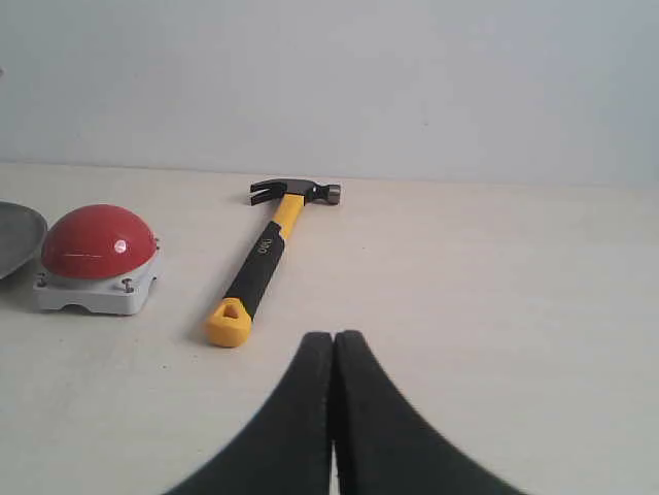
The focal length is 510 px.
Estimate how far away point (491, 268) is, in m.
0.50
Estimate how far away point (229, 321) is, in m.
0.38
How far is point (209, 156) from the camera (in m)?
0.68
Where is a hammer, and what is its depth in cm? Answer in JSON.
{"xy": [263, 264], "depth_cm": 44.4}
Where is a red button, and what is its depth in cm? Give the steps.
Position in the image: (98, 258)
Opposite edges: (93, 313), (101, 204)
Size in the image = √((101 - 93)² + (313 - 204)²) = 109 px
Actual size ≈ 8.6 cm
Depth = focal length × actual size / size in the image = 510 × 8.6 / 109 = 40.2 cm
